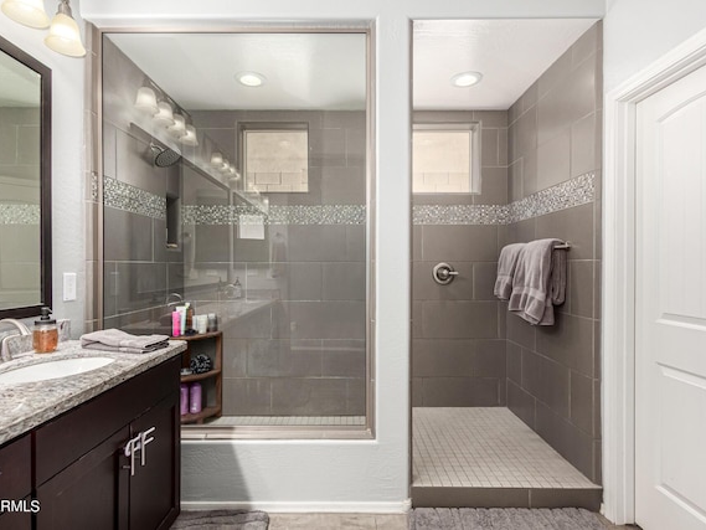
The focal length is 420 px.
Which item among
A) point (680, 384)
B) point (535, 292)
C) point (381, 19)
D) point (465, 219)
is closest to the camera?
point (680, 384)

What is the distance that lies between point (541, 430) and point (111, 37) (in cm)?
328

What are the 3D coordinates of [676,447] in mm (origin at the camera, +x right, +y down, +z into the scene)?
(1304, 735, 1696)

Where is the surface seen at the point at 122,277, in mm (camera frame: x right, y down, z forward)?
(-1191, 64, 2149)

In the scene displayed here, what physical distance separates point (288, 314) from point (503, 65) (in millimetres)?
1940

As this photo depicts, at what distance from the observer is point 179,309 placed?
2292 millimetres

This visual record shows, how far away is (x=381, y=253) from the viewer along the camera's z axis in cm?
204

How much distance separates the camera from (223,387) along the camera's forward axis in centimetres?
228

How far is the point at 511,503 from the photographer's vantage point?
6.59 ft

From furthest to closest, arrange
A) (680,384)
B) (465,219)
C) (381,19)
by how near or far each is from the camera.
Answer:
(465,219), (381,19), (680,384)

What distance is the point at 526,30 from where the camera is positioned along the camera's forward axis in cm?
214

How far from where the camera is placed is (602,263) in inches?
78.9

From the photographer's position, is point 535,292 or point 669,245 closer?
point 669,245

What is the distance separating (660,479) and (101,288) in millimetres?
2682

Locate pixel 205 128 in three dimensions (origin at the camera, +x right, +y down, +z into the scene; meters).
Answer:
(-0.81, -0.75, 2.29)

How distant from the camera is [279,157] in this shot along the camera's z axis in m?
2.29

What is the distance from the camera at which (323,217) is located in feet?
7.36

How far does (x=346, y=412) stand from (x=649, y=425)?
1.38 metres

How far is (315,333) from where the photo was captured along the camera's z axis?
7.56 feet

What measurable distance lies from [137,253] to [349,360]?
1.26 metres

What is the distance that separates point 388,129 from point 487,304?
5.77ft

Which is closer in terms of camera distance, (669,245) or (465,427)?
(669,245)

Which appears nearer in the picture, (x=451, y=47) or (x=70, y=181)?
(x=70, y=181)
